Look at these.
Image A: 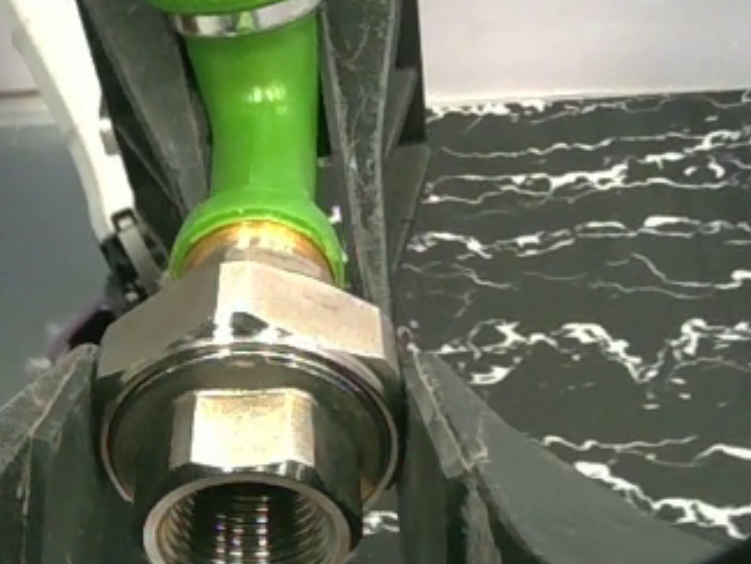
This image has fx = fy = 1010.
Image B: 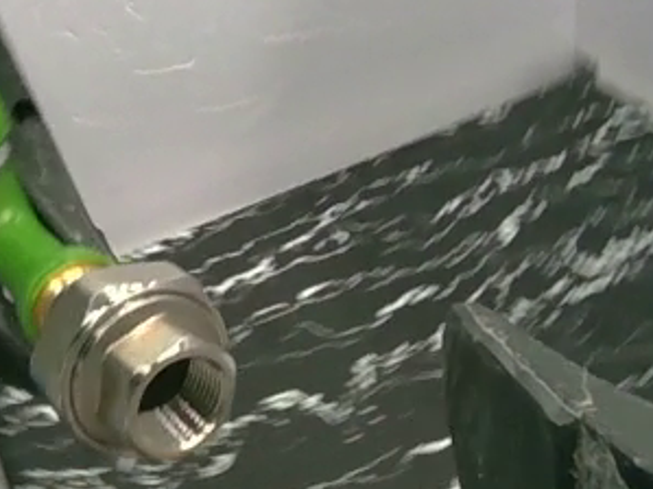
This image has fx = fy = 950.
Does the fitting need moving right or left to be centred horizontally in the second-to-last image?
right
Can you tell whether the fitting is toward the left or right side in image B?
left
